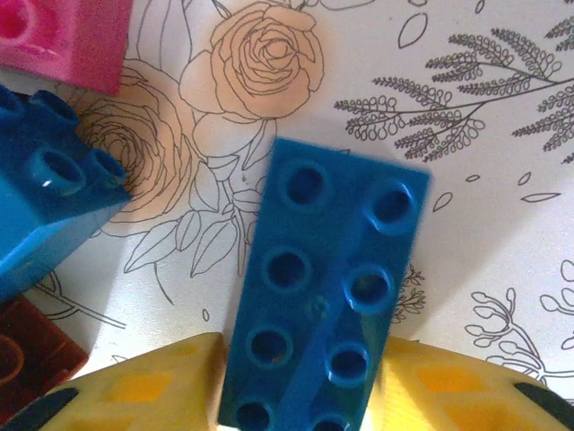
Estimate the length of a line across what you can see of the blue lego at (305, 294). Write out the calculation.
Physical size: about 3.1 cm
Endpoints: (245, 280), (391, 315)
Size in the image = sqrt((391 - 245)^2 + (315 - 280)^2) = 150 px
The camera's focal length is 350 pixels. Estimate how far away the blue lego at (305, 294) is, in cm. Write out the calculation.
Depth = focal length * physical size / size in the image = 350 * 3.1 / 150 = 7.2 cm
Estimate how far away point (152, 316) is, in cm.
9.2
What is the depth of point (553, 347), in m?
0.091
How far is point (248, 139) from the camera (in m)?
0.084
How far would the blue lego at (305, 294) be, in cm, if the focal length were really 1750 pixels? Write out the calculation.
Depth = focal length * physical size / size in the image = 1750 * 3.1 / 150 = 36.2 cm
